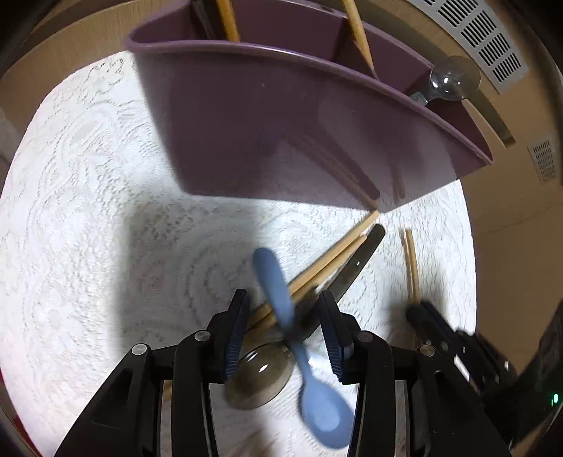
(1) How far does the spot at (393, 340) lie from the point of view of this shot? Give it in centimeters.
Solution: 14.5 cm.
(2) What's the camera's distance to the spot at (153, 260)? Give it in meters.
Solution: 0.113 m.
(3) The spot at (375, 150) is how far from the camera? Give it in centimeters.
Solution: 8.3 cm.
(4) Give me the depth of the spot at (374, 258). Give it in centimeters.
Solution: 15.5 cm.
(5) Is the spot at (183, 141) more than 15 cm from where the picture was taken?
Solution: Nope.
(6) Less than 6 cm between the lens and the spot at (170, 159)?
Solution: Nope.
